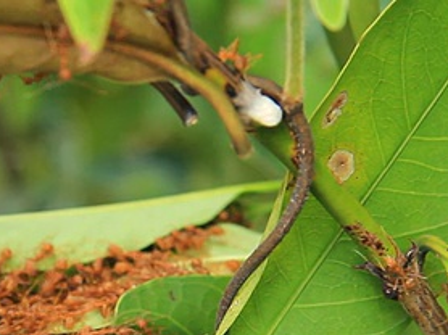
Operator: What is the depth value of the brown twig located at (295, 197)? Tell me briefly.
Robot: 0.278 metres from the camera.
